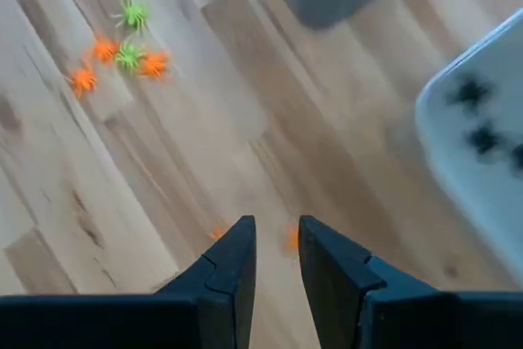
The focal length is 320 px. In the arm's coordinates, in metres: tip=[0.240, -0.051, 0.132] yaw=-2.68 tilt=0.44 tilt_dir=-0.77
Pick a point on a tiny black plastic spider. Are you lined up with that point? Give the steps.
Tiny black plastic spider: at (474, 93)
Where the gripper would land: (291, 207)
Error right in the picture ≈ 0.137 m
Error up in the picture ≈ 0.087 m
Picture right, in the arm's axes = (cos(yaw), sin(yaw)) = (cos(-2.68), sin(-2.68)) = (-0.895, -0.445)
Picture up, in the arm's axes = (-sin(yaw), cos(yaw)) = (0.445, -0.895)
Move = error right × picture right + error up × picture up = 0.137 × (-0.895, -0.445) + 0.087 × (0.445, -0.895) = (-0.084, -0.139) m
New position = tip + move = (0.240, -0.051) + (-0.084, -0.139) = (0.156, -0.190) m
Distance to move = √((-0.084)² + (-0.139)²) = 0.162 m
Lined up (within 0.02 m)? 0.162 ≥ 0.02, so no
